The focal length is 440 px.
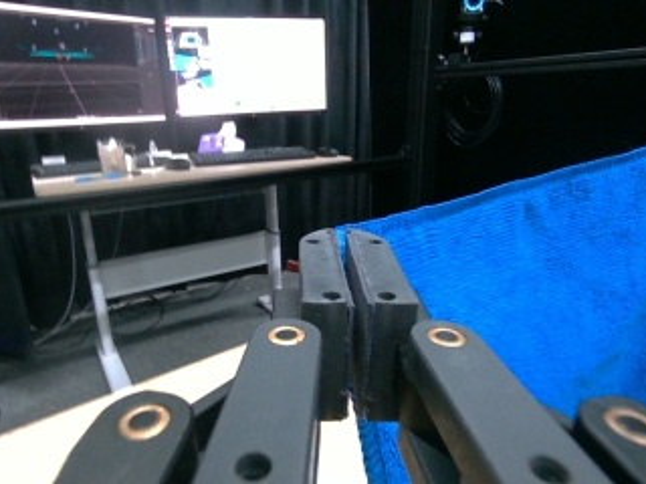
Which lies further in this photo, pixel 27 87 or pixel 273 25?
pixel 273 25

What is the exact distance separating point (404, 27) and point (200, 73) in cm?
74.2

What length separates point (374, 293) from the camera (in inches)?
3.17

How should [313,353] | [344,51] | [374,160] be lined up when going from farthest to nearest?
[344,51] > [374,160] > [313,353]

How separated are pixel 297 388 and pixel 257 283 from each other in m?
2.311

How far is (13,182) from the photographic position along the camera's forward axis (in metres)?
1.631

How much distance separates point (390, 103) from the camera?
59.80 inches

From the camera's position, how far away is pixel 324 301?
81 mm

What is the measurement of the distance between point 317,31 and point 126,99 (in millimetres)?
777

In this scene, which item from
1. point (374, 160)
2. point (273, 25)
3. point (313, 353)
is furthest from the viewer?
point (273, 25)

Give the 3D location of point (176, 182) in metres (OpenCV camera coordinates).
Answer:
(-0.384, -0.156, 1.129)

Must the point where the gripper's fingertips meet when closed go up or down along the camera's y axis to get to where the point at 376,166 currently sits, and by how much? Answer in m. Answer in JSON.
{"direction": "up", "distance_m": 0.254}

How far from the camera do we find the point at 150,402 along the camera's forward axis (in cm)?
5.7

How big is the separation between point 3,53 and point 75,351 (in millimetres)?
1105

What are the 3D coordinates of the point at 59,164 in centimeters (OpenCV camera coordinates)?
(-85.7, -25.3, 137.2)

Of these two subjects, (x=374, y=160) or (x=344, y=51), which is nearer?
(x=374, y=160)

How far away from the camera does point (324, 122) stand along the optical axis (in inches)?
95.43

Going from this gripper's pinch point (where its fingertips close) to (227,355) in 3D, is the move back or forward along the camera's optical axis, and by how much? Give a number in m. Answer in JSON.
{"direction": "forward", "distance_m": 0.456}

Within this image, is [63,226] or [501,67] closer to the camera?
[501,67]

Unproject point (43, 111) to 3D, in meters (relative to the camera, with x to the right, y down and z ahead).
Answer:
(-0.884, -0.412, 1.328)

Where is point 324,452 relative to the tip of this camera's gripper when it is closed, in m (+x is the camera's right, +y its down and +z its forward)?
(-0.003, 0.198, 0.303)

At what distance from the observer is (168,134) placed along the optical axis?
188.2cm

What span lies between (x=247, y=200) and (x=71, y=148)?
2.874 feet

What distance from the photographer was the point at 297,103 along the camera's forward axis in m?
1.765

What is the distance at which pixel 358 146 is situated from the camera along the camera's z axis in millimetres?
2630

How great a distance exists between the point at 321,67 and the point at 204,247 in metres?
0.872

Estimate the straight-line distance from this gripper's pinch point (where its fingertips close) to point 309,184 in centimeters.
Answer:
238.1
